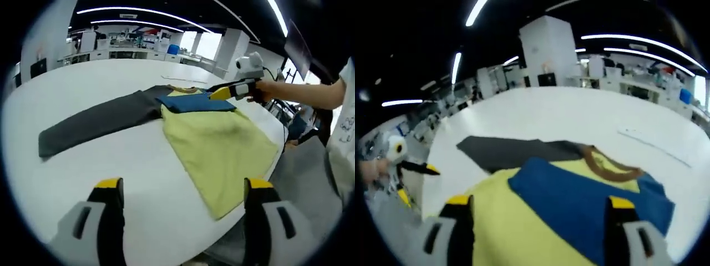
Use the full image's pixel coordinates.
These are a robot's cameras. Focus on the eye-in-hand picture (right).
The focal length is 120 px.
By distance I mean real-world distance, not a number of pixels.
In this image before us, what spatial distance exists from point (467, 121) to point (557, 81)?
2367 millimetres

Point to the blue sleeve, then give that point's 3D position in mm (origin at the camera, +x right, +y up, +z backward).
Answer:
[577, 194], at (63, -82, -164)

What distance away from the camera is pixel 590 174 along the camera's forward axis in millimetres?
192

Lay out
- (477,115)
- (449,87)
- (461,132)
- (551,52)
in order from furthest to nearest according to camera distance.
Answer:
(449,87) > (551,52) > (477,115) > (461,132)

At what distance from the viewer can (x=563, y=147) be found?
0.268 m

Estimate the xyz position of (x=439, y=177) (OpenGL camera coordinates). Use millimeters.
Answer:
(-298, -107, -252)

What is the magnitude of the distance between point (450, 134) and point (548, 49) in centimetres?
274.6

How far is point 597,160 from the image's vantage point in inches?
8.35

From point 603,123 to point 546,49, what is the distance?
278.5 cm

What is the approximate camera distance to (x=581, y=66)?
6.535 feet

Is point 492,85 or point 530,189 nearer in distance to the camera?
point 530,189

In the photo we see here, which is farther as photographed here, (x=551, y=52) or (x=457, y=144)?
(x=551, y=52)

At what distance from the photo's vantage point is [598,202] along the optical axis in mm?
140

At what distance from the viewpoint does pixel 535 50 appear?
7.468 feet

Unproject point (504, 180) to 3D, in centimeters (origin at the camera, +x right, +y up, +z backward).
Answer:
(-6.6, -7.5, -21.9)

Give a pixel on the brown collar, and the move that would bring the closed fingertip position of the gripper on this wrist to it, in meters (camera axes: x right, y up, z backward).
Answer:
(605, 163), offset (0.123, 0.013, -0.072)

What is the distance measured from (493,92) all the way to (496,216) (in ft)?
19.539

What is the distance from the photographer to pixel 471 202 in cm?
8.3

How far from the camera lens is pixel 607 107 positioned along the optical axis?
453 mm
